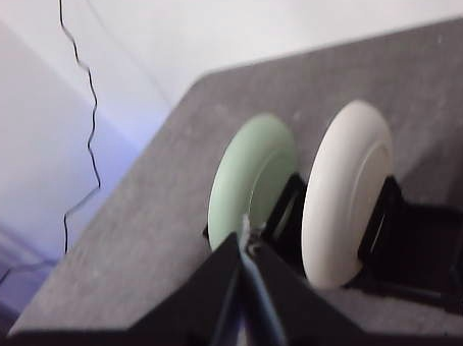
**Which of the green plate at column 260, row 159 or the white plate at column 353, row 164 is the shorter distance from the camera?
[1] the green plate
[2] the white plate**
2

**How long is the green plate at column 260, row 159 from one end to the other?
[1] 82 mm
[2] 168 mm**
2

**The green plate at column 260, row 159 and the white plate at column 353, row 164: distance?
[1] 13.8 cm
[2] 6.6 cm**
1

